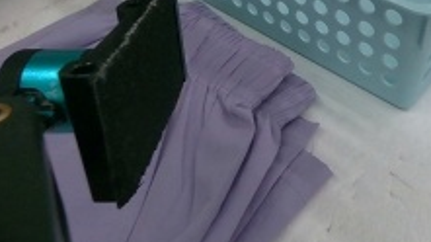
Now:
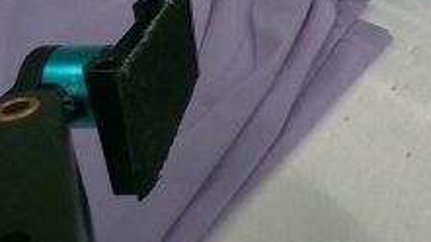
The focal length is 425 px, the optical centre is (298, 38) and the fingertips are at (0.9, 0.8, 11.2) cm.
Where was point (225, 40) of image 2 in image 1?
[167, 186]
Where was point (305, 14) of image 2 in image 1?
[242, 159]
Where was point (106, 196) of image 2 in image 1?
out of view
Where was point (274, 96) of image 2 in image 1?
out of view
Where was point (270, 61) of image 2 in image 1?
[198, 218]
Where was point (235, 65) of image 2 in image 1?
[174, 213]
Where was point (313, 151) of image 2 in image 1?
out of view
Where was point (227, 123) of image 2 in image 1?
out of view
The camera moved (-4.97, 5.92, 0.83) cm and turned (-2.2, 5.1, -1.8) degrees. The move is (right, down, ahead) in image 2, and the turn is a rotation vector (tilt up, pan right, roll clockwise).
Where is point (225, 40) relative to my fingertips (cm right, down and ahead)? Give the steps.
Same point in image 1: (167, 186)
Lens distortion: small
With the camera's turn undone = (167, 186) rotated by (2.2, -5.1, 1.8) degrees = (122, 168)
Disparity in y = 168 - 40 = 128 px
Pixels from centre = 168 - 38 = 130 px
Depth = (focal length * move down - pixels from centre * move ahead) / disparity = (425 * 5.92 - 130 * 0.83) / 128 = (2516 - 107.9) / 128 = 2408.1 / 128 = 18.8 cm
Right of the camera = (x - centre x) * depth / focal length = (225 - 298) * 18.8 / 425 = -3.2 cm
Down from the camera = (y - centre y) * depth / focal length = (40 - 38) * 18.8 / 425 = 0.1 cm
From the fingertips = (right, down, depth) - fingertips = (-3.2, 0.1, 18.8) - (0.9, 0.8, 11.2) = (-4.1, -0.7, 7.6) cm
Between the fingers? no
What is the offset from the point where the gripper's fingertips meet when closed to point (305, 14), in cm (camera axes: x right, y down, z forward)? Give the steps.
Same point in image 1: (242, 159)
Lens distortion: small
With the camera's turn undone = (242, 159) rotated by (2.2, -5.1, 1.8) degrees = (200, 141)
Disparity in y = 141 - 14 = 127 px
Pixels from centre = 141 - 38 = 103 px
Depth = (focal length * move down - pixels from centre * move ahead) / disparity = (425 * 5.92 - 103 * 0.83) / 127 = (2516 - 85.49) / 127 = 2430.51 / 127 = 19.1 cm
Right of the camera = (x - centre x) * depth / focal length = (305 - 298) * 19.1 / 425 = 0.3 cm
Down from the camera = (y - centre y) * depth / focal length = (14 - 38) * 19.1 / 425 = -1.1 cm
From the fingertips = (right, down, depth) - fingertips = (0.3, -1.1, 19.1) - (0.9, 0.8, 11.2) = (-0.6, -1.9, 7.9) cm
Between the fingers? no
